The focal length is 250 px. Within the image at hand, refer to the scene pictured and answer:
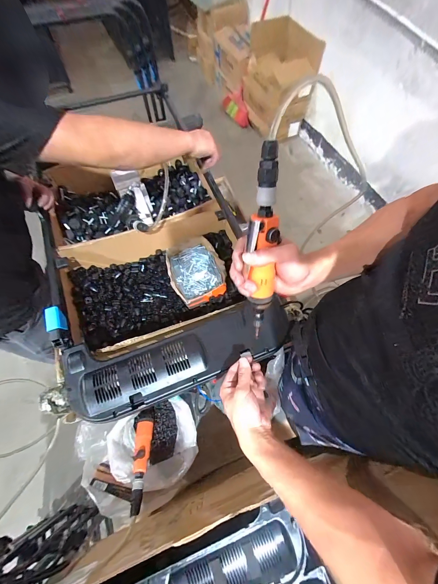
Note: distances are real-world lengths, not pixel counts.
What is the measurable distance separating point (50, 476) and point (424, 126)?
110.19 inches

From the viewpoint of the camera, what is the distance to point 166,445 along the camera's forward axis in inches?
26.63

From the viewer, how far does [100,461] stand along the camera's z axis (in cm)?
78.4

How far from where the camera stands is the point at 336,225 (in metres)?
1.911

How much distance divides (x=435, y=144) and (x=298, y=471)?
6.654ft

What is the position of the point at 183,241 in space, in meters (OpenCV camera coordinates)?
(-0.112, -0.160, 0.812)

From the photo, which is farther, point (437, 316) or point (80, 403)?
point (80, 403)

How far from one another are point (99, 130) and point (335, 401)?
59.6 cm

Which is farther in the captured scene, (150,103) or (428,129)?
(428,129)

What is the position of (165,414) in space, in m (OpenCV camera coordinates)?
(-0.156, 0.358, 0.708)

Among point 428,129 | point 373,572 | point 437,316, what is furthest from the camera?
point 428,129

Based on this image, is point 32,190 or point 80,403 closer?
point 80,403

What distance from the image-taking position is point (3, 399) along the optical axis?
1130 millimetres

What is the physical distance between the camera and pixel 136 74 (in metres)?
1.092

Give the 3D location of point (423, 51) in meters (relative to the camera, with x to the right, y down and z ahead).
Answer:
(1.104, -1.290, 1.400)

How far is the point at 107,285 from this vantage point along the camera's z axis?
765 mm

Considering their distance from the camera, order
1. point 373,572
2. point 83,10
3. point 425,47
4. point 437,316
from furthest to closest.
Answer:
1. point 425,47
2. point 83,10
3. point 373,572
4. point 437,316

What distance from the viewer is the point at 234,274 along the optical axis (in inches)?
13.61

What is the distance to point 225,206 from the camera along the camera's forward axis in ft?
2.612

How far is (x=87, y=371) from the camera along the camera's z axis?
49.7cm

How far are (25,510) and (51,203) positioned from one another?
4.638 ft

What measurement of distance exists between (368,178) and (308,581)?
205.3 cm

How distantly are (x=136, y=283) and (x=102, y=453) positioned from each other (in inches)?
22.47
